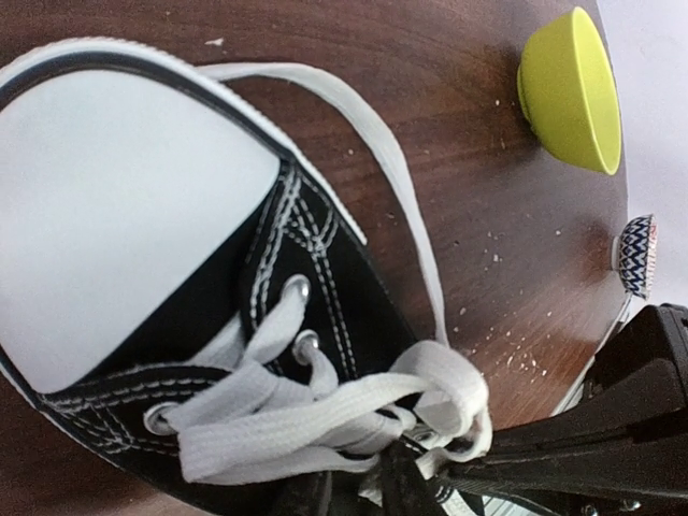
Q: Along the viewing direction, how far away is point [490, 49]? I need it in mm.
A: 178 mm
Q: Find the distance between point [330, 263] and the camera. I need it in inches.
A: 3.5 in
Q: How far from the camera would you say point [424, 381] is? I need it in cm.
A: 8.1 cm
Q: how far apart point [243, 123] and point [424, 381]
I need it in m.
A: 0.070 m
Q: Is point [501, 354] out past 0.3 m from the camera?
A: nope
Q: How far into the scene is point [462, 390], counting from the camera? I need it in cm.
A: 7.9 cm
